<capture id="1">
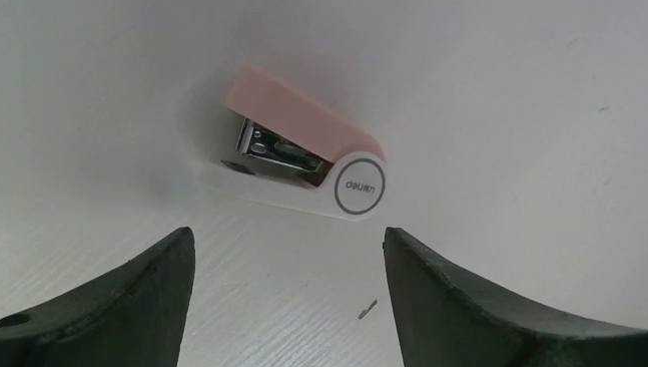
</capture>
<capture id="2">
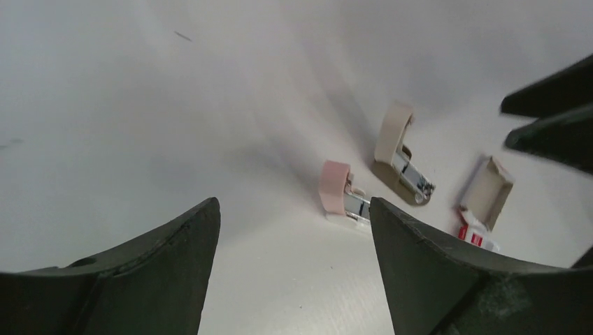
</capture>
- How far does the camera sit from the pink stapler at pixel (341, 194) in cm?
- 19.1 centimetres.
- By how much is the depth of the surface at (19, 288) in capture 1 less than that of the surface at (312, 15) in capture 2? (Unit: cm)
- 14.2 centimetres.
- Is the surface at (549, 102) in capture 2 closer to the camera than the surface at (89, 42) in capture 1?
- No.
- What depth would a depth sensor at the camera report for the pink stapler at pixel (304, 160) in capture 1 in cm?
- 15.5 centimetres.
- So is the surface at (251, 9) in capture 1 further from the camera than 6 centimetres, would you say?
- Yes.
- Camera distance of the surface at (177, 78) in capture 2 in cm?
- 22.7 centimetres.
